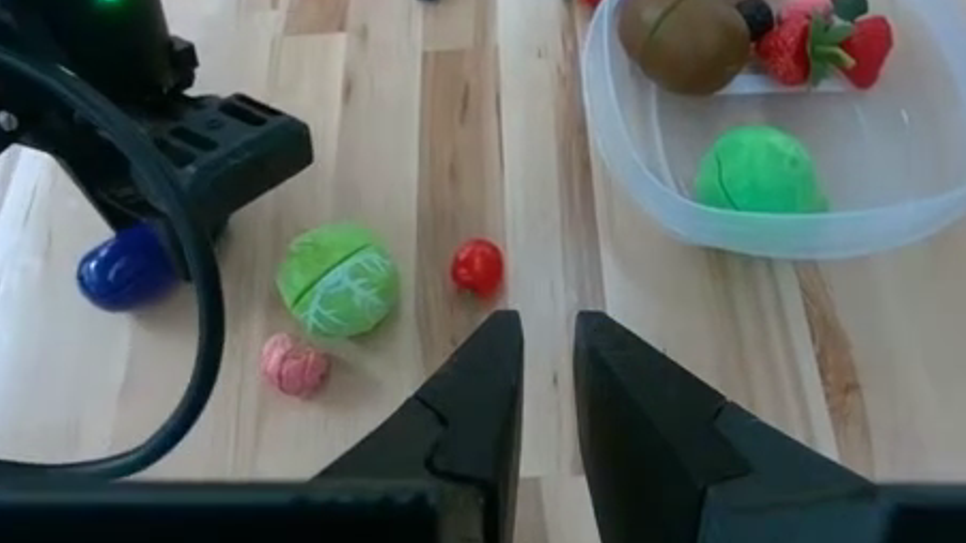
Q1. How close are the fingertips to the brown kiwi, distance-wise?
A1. 10.4 in.

